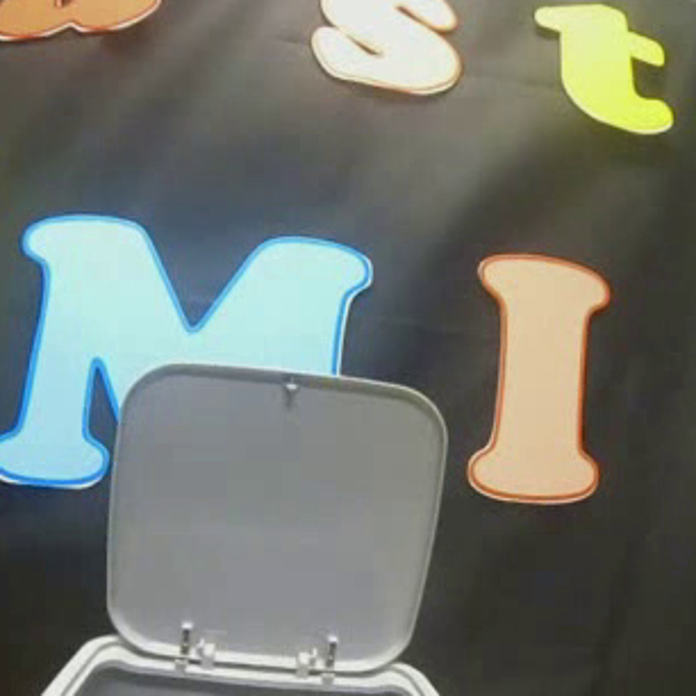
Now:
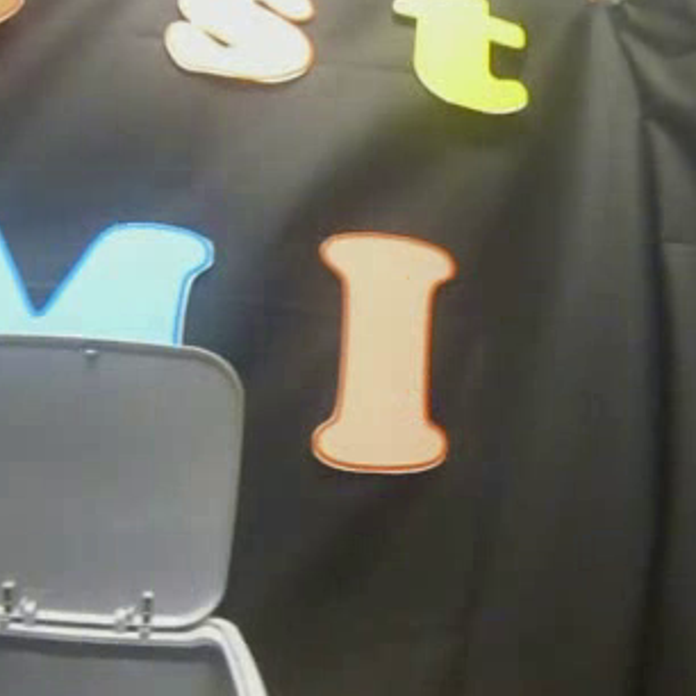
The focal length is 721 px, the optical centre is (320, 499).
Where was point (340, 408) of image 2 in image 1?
[496, 436]
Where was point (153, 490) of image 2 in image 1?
[348, 531]
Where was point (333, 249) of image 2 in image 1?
[491, 270]
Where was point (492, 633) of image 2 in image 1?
[631, 666]
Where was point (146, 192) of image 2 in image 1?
[300, 204]
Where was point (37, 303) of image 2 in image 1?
[192, 318]
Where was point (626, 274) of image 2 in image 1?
out of view
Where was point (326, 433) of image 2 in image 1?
[482, 461]
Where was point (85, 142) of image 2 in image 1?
[233, 150]
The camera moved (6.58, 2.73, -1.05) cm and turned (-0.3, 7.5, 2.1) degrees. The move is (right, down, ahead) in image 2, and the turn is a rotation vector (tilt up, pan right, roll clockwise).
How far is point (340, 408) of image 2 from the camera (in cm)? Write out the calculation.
In image 1: (496, 436)
Lens distortion: too large to triangulate
Depth: about 76.4 cm
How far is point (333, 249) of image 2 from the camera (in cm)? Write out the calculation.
In image 1: (491, 270)
Lens distortion: too large to triangulate
Depth: about 75.6 cm
